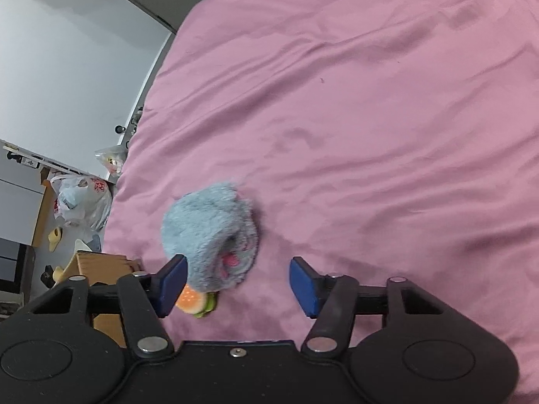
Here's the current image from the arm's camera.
Compared to the grey fuzzy toy @ (209, 226), is the cardboard box @ (99, 267) more to the left or to the right in this photo?
left
Does the grey fuzzy toy @ (209, 226) measure wider than 11cm? Return a boolean.
false
